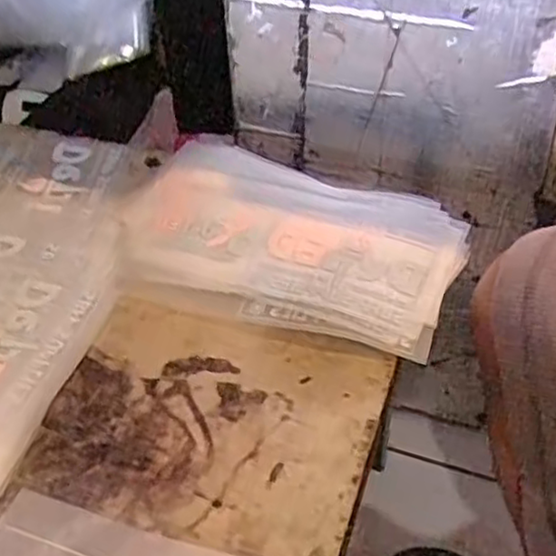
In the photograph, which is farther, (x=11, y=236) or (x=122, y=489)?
(x=11, y=236)

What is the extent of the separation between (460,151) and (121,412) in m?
0.384

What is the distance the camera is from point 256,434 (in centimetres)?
44.7

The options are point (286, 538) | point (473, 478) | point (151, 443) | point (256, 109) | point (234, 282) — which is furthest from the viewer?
point (473, 478)

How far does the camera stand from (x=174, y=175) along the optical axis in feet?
2.029

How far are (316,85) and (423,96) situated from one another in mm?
100

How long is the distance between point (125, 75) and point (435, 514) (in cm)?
76.5

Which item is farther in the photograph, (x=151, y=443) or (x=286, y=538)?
(x=151, y=443)

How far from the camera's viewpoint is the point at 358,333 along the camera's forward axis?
48.2 centimetres

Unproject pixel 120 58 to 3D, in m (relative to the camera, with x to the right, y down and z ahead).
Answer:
(-0.233, -0.326, 1.047)

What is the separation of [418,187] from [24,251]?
1.204 feet

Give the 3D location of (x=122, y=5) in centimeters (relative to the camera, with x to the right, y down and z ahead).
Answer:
(-21.3, -37.5, 96.8)

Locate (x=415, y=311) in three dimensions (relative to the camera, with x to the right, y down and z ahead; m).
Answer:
(0.098, 0.024, 0.490)

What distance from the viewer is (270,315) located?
0.502 metres

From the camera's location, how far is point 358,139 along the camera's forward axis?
0.668 metres

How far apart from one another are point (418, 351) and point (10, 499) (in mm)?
272

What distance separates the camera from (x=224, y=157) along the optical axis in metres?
0.630

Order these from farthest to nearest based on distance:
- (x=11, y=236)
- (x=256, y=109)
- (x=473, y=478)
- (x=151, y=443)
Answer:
(x=473, y=478), (x=256, y=109), (x=11, y=236), (x=151, y=443)

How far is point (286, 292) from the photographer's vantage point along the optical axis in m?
0.511

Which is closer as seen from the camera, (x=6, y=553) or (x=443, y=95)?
(x=6, y=553)

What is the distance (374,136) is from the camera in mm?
662

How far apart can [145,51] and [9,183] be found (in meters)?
0.465

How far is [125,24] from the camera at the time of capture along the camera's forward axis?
0.994 m
